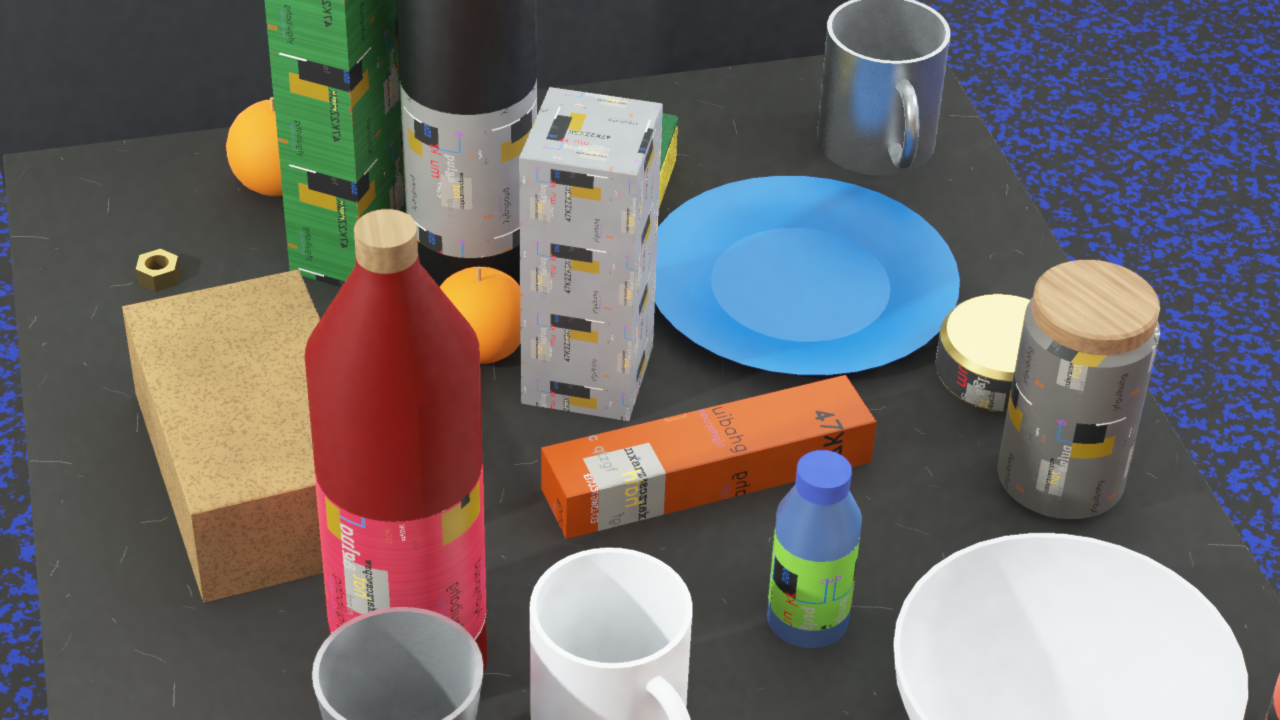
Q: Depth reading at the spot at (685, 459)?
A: 1.40 m
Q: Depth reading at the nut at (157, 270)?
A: 1.56 m
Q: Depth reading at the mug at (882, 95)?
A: 1.64 m
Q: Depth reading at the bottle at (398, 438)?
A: 1.15 m
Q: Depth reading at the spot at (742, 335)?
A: 1.53 m
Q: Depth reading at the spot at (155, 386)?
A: 1.38 m
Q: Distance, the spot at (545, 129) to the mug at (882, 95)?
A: 0.35 m
